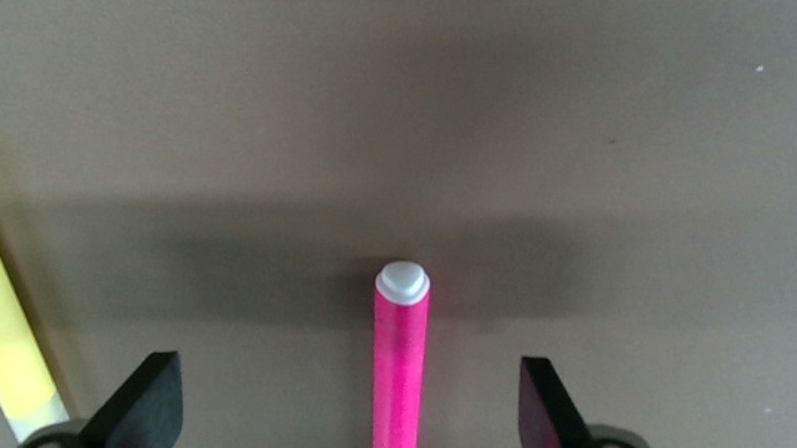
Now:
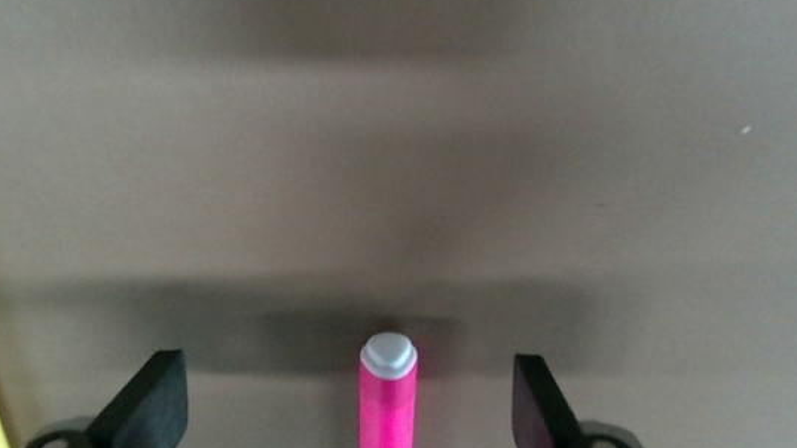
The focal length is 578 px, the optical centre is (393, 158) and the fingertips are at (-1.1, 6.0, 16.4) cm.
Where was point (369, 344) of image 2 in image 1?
[384, 272]
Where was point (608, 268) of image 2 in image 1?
[617, 204]
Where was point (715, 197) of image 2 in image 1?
[723, 133]
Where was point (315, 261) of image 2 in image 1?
[333, 192]
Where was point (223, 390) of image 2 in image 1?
[245, 319]
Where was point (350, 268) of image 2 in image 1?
[366, 199]
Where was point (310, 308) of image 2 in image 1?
[327, 237]
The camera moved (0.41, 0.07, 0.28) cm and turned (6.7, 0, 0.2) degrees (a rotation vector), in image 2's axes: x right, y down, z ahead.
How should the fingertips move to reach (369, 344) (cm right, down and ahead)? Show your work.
Match in image 1: (384, 272)
Lens distortion: small
Corrected for the turn = (384, 272) rotated by (-6.7, 0, -0.2) degrees = (384, 344)
Shift in x = 384 − 369 = 15 px
Pixels from centre = 384 − 393 = -9 px
Depth = (focal length × move right − pixels from centre × move ahead) ÷ shift = (578 × 0.41 − (-9) × 0.28) ÷ 15 = (236.98 − (-2.52)) ÷ 15 = 239.5 ÷ 15 = 16.0 cm
Right of the camera = (x − centre x) × depth ÷ focal length = (369 − 393) × 16.0 ÷ 578 = -0.7 cm
Down from the camera = (y − centre y) × depth ÷ focal length = (344 − 158) × 16.0 ÷ 578 = 5.1 cm
Offset = (right, down, depth) − fingertips = (-0.7, 5.1, 16.0) − (-1.1, 6.0, 16.4) = (0.4, -0.9, -0.4) cm
Between the fingers? yes
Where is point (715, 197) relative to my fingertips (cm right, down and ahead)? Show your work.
Match in image 1: (723, 133)
Lens distortion: small, but the parallax is too slight for a reliable depth
Estimated depth ≈ 14.7 cm
Right of the camera = (x − centre x) × depth ÷ focal length = (715 − 393) × 14.7 ÷ 578 = 8.2 cm
Down from the camera = (y − centre y) × depth ÷ focal length = (197 − 158) × 14.7 ÷ 578 = 1.0 cm
Offset = (right, down, depth) − fingertips = (8.2, 1.0, 14.7) − (-1.1, 6.0, 16.4) = (9.3, -5.0, -1.7) cm
Between the fingers? no
